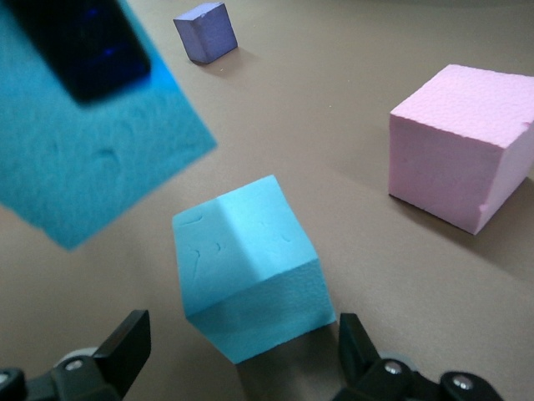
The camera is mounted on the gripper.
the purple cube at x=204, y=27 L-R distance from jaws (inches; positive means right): -3
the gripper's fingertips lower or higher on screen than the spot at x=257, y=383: higher
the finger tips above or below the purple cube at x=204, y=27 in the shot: below
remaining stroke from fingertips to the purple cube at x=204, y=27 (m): 0.33
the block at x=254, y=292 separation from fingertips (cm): 4
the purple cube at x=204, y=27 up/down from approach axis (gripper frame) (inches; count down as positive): -11
